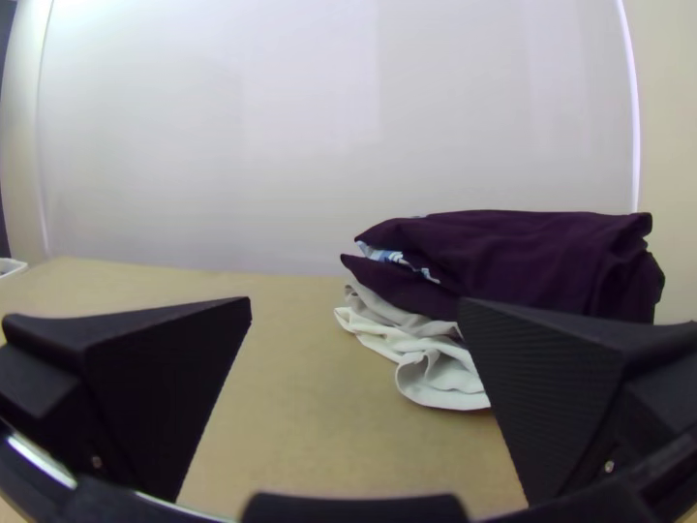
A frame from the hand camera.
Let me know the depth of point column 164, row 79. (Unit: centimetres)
64.0
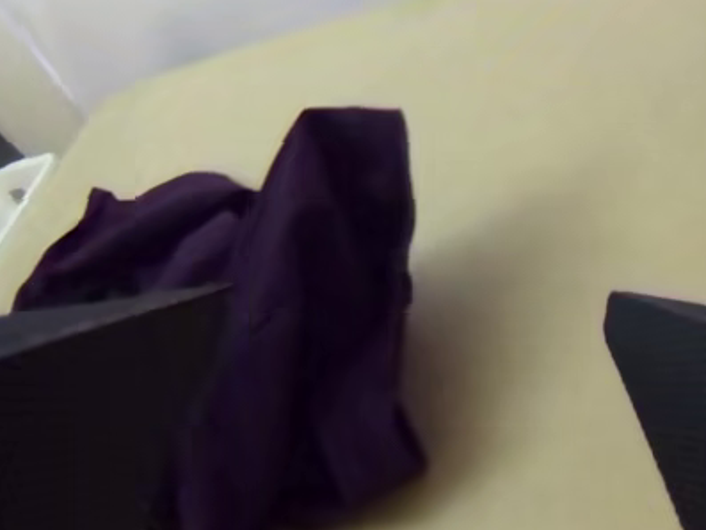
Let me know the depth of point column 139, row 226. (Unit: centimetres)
44.9
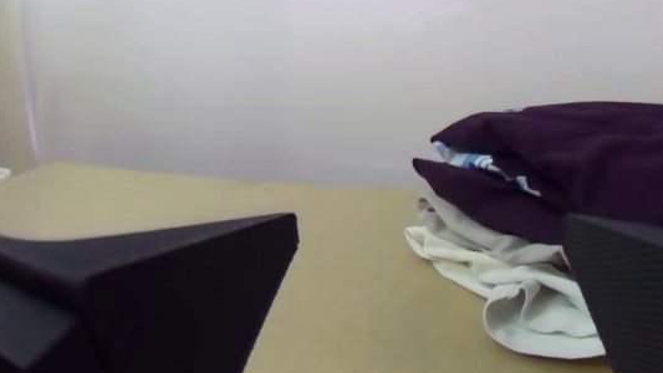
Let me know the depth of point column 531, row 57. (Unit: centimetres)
56.6
